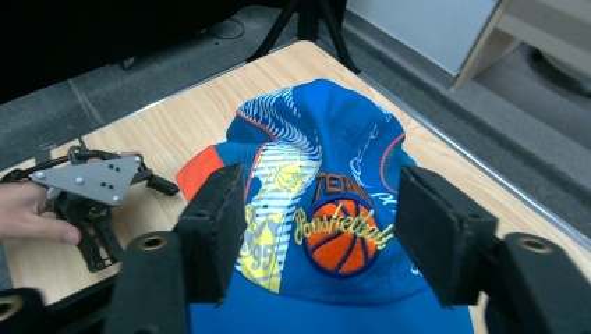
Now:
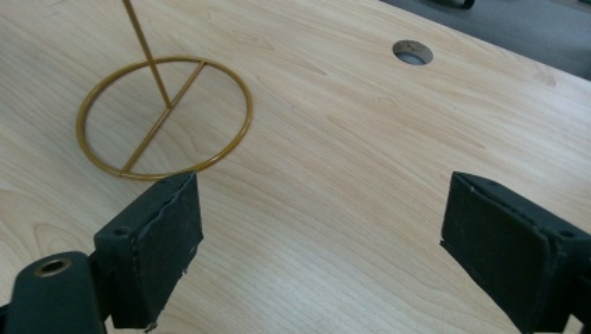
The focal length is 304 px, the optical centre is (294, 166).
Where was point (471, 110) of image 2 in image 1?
out of view
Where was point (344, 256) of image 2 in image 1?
out of view
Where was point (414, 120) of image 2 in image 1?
out of view
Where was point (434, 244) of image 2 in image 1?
out of view
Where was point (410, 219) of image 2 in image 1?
out of view
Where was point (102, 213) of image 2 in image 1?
out of view
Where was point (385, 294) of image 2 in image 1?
out of view
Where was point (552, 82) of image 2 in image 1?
out of view
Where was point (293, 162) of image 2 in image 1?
out of view
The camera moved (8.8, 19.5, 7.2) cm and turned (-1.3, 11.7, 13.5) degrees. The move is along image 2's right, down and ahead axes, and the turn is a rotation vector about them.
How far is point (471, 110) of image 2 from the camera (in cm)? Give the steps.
In image 1: out of view, so can't triangulate
Depth ≈ 31.6 cm
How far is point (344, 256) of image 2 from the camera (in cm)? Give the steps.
In image 1: out of view, so can't triangulate
Depth ≈ 22.2 cm
